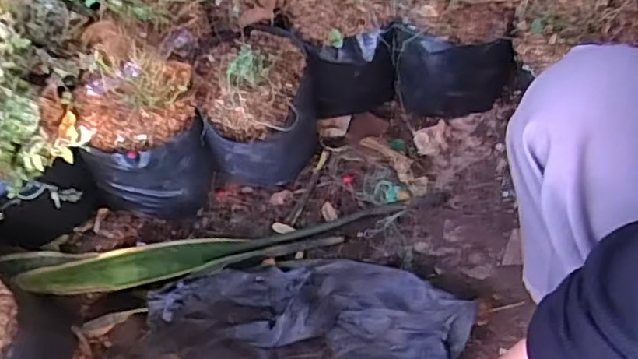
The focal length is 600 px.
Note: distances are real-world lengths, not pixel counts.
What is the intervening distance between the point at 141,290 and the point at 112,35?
1.004 ft

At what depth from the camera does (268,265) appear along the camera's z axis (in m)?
0.736

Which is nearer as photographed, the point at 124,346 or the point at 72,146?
the point at 72,146

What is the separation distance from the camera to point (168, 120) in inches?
26.69

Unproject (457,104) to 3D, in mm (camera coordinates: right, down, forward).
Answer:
(180, -97, 777)

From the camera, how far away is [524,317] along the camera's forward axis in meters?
0.692

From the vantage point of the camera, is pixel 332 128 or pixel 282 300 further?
pixel 332 128

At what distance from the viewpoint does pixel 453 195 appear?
2.541ft

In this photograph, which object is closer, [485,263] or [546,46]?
[546,46]

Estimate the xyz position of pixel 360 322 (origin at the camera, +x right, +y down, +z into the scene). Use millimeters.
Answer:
(49, 168, 704)

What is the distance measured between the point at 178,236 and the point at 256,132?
187 mm

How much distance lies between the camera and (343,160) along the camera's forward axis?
2.624 feet

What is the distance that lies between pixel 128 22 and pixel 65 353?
387 mm

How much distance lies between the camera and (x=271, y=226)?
0.782m

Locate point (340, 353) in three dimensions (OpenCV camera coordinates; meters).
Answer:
(0.025, 0.201, 0.691)

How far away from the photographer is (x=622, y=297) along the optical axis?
31.2cm

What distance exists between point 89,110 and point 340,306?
0.366 metres

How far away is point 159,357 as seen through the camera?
683 mm

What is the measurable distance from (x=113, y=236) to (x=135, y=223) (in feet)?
0.103

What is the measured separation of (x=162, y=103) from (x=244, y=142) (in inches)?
4.15

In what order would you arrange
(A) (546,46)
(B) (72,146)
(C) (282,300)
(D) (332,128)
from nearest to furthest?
(B) (72,146)
(A) (546,46)
(C) (282,300)
(D) (332,128)

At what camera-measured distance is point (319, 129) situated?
0.841m

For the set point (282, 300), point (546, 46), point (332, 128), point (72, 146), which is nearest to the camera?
point (72, 146)
